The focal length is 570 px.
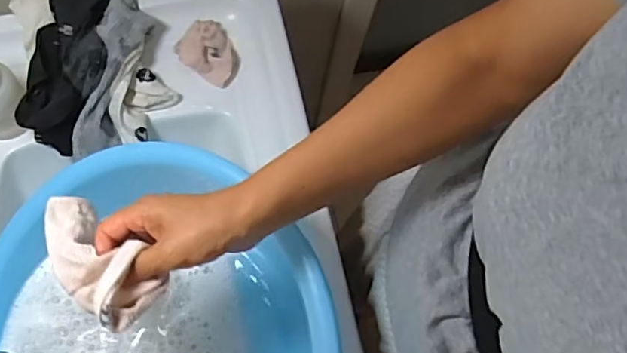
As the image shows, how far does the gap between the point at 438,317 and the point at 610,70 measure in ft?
0.780

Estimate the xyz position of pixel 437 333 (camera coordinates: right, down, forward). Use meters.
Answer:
(0.083, 0.109, 0.450)

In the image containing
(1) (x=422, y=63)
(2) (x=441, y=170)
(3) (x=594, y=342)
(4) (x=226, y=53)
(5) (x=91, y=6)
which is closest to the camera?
(3) (x=594, y=342)

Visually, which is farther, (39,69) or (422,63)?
(39,69)

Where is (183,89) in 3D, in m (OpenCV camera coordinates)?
(-0.156, -0.103, 0.663)

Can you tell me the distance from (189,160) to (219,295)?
0.160 meters

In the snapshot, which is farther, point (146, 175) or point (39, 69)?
point (39, 69)

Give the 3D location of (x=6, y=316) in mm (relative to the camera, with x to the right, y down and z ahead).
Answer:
(-317, 146, 565)

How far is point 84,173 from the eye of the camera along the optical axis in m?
0.556

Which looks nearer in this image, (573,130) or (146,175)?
(573,130)

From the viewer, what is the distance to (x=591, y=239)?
267 mm

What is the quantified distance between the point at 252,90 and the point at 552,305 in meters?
0.445

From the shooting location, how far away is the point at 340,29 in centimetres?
99.8

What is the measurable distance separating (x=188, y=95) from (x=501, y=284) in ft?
1.447

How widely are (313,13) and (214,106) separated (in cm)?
34.7

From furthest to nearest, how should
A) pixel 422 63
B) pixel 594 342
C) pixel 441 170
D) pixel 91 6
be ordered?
pixel 91 6 → pixel 441 170 → pixel 422 63 → pixel 594 342

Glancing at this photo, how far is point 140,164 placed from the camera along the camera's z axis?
0.542m

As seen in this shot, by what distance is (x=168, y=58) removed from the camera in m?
0.671

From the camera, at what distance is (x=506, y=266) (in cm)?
31.1

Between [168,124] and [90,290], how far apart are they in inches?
11.72

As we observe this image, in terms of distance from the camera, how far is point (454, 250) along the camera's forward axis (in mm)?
461

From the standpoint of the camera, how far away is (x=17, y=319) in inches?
22.37

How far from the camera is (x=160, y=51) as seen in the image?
67.9 centimetres
